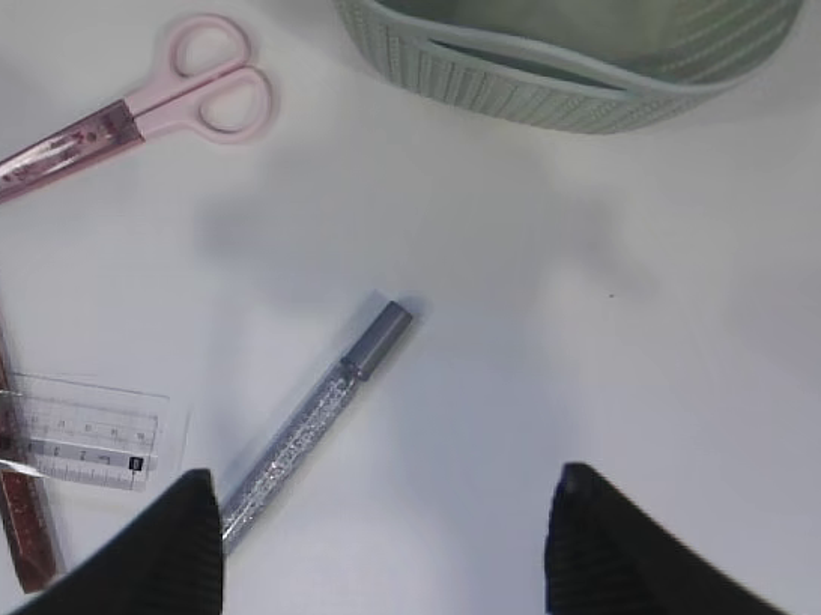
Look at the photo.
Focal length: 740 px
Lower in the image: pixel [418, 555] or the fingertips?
pixel [418, 555]
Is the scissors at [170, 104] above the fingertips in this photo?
yes
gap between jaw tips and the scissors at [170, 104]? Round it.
about 23 centimeters
